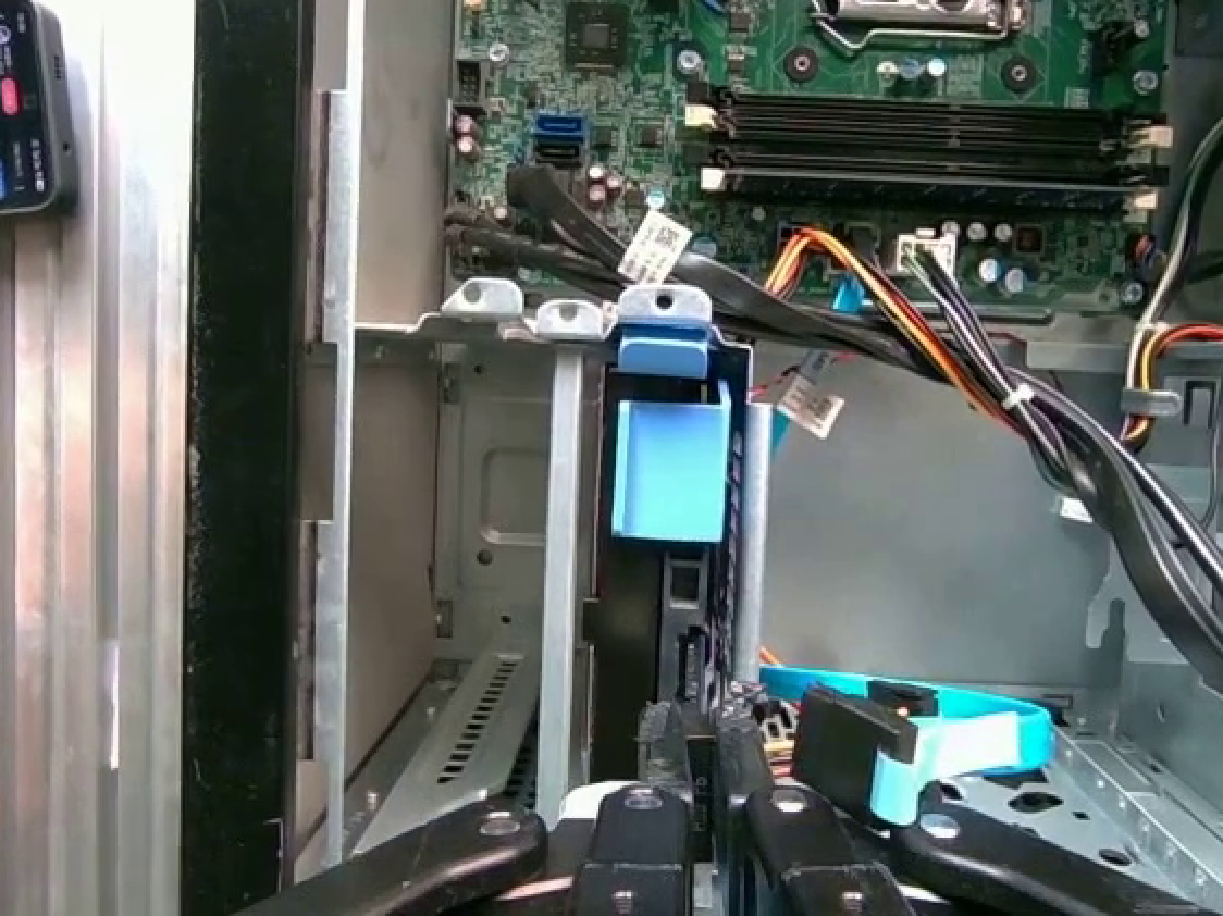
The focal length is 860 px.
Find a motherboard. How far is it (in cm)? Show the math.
Pixel: (756, 55)
Opposite edges: (453, 95), (1160, 95)
Span in pixels = 1160 - 453 = 707 px
Real span: about 24.2 cm
Depth = focal length * real span / span in pixels = 860 * 24.2 / 707 = 29.4 cm
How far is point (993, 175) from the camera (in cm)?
28.7
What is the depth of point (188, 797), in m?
0.149
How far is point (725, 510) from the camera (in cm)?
16.9
